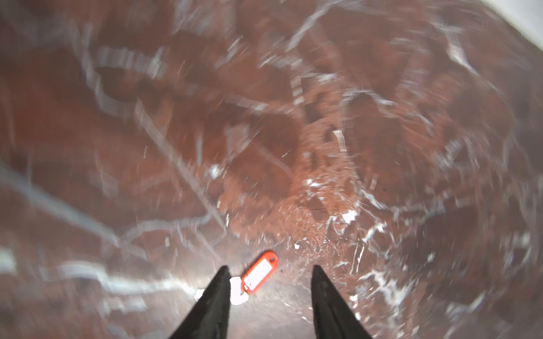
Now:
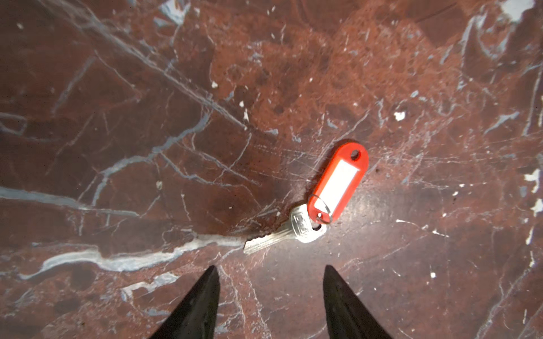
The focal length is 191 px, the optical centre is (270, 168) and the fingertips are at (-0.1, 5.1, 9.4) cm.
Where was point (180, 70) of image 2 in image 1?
[205, 195]
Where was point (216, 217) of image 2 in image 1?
[188, 270]
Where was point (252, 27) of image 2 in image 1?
[244, 188]
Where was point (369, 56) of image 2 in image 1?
[288, 216]
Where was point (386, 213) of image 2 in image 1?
[280, 298]
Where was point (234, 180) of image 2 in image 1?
[208, 254]
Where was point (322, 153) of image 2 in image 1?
[256, 253]
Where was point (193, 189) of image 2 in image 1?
[184, 251]
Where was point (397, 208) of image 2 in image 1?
[286, 296]
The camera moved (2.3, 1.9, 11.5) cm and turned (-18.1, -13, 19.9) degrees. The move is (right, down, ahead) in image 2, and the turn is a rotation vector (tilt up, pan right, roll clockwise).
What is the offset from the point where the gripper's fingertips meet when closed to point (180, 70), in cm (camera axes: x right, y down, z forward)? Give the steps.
Match in image 1: (205, 195)
Lens distortion: small, but non-square pixels can throw off triangulation
Depth by eye ≈ 9.2 cm
Right of the camera ≈ -4.3 cm
Down from the camera ≈ -4.4 cm
From the fingertips = (right, down, depth) - fingertips = (-4.3, -4.4, 9.2) - (-0.1, 5.1, 9.4) = (-4.2, -9.5, -0.2) cm
Between the fingers? no
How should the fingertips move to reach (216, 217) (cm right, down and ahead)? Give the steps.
Match in image 1: (188, 270)
Lens distortion: small, but non-square pixels can throw off triangulation
Depth by eye ≈ 11.2 cm
Right of the camera ≈ -3.2 cm
Down from the camera ≈ 2.7 cm
From the fingertips = (right, down, depth) - fingertips = (-3.2, 2.7, 11.2) - (-0.1, 5.1, 9.4) = (-3.1, -2.4, 1.8) cm
Between the fingers? no
